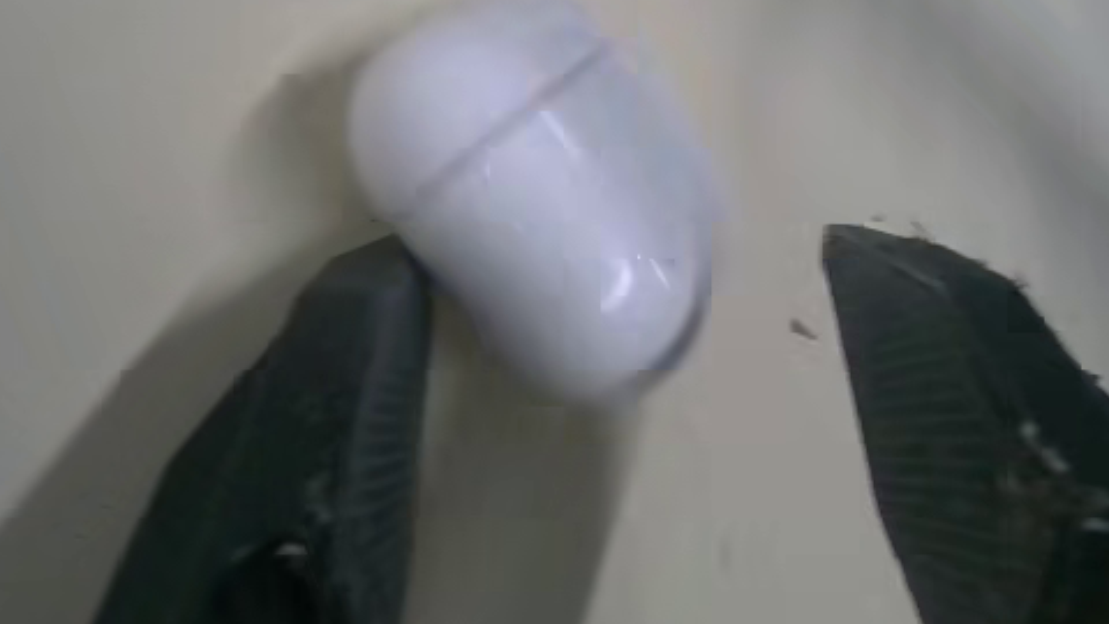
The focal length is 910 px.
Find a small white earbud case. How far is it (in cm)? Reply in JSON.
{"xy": [530, 188], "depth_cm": 8.7}
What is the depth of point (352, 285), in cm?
8.2
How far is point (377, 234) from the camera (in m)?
0.098
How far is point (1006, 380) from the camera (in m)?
0.068
